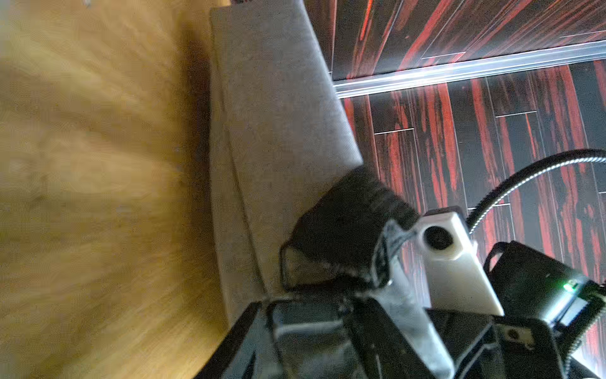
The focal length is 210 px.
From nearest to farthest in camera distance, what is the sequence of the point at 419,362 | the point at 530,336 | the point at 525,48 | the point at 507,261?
the point at 419,362
the point at 530,336
the point at 507,261
the point at 525,48

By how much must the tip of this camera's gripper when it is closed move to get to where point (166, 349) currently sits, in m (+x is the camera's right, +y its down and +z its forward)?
(-0.075, 0.031, 0.019)

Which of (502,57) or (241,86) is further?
(502,57)

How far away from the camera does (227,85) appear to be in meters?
0.13

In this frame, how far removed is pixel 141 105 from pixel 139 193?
1.71 inches

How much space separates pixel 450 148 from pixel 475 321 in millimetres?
545

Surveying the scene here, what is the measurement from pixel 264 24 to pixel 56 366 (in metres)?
0.18

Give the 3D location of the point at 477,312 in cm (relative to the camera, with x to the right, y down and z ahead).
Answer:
(13.3, 8.9, 16.2)

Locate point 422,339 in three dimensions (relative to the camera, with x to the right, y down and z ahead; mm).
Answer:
(52, 62, 93)

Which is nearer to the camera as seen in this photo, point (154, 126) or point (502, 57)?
point (154, 126)

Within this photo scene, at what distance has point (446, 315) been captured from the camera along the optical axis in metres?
0.15

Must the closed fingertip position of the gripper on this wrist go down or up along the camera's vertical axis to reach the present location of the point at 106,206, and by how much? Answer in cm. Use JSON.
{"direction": "up", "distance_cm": 4.3}

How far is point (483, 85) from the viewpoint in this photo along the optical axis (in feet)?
1.89

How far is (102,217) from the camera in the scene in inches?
3.44

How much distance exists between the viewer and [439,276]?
0.565ft

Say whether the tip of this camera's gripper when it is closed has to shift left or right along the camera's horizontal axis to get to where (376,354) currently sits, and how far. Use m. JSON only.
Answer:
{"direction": "right", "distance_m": 0.023}

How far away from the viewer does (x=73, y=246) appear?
0.08m

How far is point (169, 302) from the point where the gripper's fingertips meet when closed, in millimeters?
81

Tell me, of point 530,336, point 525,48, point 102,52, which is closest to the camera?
point 102,52

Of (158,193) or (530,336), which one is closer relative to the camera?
(158,193)

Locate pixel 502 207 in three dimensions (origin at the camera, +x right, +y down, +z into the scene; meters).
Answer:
(0.538, 0.048, 0.575)

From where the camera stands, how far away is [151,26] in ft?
0.41

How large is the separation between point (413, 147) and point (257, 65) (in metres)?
0.55

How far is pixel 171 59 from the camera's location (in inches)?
5.61

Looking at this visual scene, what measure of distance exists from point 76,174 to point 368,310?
0.12 meters

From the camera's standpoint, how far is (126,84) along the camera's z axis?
4.00 inches

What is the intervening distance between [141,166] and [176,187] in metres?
0.03
